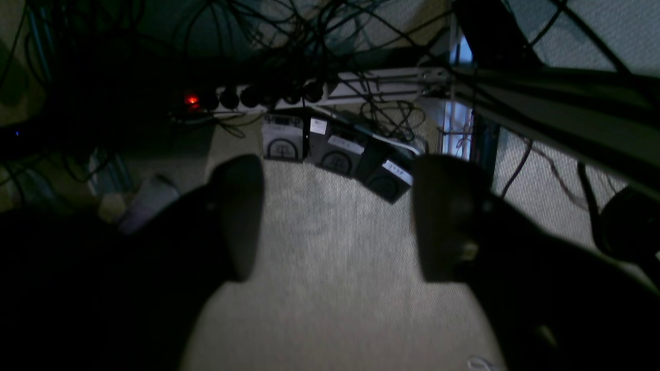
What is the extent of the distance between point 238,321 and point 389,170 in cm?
67.6

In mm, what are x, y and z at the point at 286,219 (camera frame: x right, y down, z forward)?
(-108, 87, 766)

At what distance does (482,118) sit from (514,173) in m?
0.206

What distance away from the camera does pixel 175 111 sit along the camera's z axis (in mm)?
645

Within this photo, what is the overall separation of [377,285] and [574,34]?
2.327ft

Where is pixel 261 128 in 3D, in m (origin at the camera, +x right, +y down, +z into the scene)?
(-0.148, -0.122, 0.663)

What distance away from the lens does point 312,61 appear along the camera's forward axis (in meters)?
0.590

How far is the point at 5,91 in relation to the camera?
2.337ft

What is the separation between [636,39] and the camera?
56.0 cm

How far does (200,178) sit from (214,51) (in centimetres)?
28.6

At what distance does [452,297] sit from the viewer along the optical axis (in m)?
0.777

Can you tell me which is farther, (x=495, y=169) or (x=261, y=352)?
(x=261, y=352)

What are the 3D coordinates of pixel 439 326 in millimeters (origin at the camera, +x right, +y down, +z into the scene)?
(306, 393, 819)

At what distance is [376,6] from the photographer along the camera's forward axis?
0.563 metres

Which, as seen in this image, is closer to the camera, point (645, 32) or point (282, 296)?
point (645, 32)

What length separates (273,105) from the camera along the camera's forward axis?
1.895ft

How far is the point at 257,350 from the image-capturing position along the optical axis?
3.210 ft

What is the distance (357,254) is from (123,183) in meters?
0.607

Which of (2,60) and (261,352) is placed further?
(261,352)

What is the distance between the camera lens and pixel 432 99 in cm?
57.9

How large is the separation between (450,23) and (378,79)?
15.8 cm
